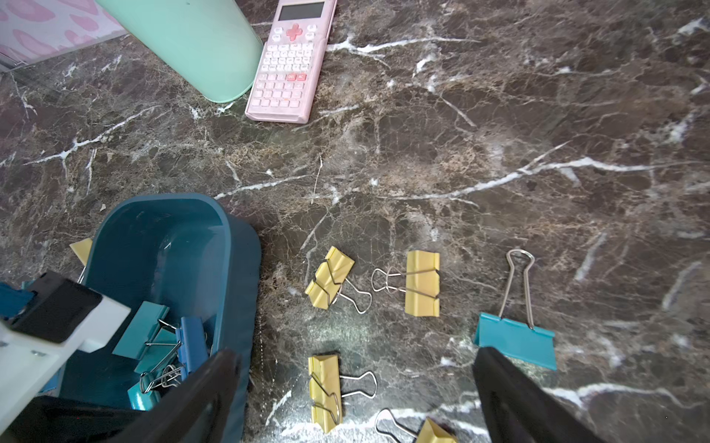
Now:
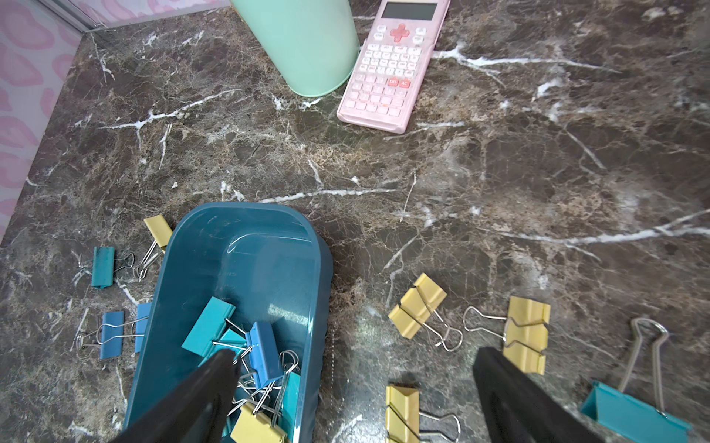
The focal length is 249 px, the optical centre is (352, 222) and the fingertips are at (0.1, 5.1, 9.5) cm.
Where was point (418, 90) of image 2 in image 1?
[315, 81]
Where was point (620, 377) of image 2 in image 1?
[501, 304]
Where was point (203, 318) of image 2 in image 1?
[135, 323]
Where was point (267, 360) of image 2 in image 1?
[192, 351]
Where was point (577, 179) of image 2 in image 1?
[454, 139]
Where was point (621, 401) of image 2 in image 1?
[500, 325]
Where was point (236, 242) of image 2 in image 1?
[161, 245]
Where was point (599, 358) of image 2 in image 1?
[484, 292]
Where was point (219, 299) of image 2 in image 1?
[151, 303]
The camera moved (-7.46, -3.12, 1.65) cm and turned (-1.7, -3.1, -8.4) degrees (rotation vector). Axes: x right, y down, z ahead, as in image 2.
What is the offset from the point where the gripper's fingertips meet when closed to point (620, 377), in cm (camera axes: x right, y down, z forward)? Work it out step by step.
Same point in image 1: (501, 304)
Lens distortion: small
Corrected for the turn = (501, 304) rotated by (1.7, 3.1, 8.4) degrees = (505, 321)
Parallax in x = 505 - 620 = -115 px
Pixels from centre = 505 - 352 = 153 px
Depth = (focal length * move right - pixels from centre * move ahead) / parallax = (249 * (-7.46) - 153 * 1.65) / (-115) = (-1857.54 - 252.45) / (-115) = -2109.99 / (-115) = 18.3 cm
Right of the camera ≈ 19.8 cm
Down from the camera ≈ 10.7 cm
Offset = (right, down, depth) - fingertips = (19.8, 10.7, 18.3) - (0.1, 5.1, 9.5) = (19.7, 5.6, 8.8) cm
Between the fingers? no
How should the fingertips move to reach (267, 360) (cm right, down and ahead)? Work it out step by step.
Same point in image 1: (192, 351)
Lens distortion: small
Corrected for the turn = (192, 351) rotated by (1.7, 3.1, 8.4) degrees = (197, 315)
Parallax in x = 197 - 267 = -70 px
Pixels from centre = 197 - 352 = -155 px
Depth = (focal length * move right - pixels from centre * move ahead) / parallax = (249 * (-7.46) - (-155) * 1.65) / (-70) = (-1857.54 - (-255.75)) / (-70) = -1601.79 / (-70) = 22.9 cm
Right of the camera ≈ -7.8 cm
Down from the camera ≈ 11.9 cm
Offset = (right, down, depth) - fingertips = (-7.8, 11.9, 22.9) - (0.1, 5.1, 9.5) = (-7.9, 6.8, 13.4) cm
Between the fingers? no
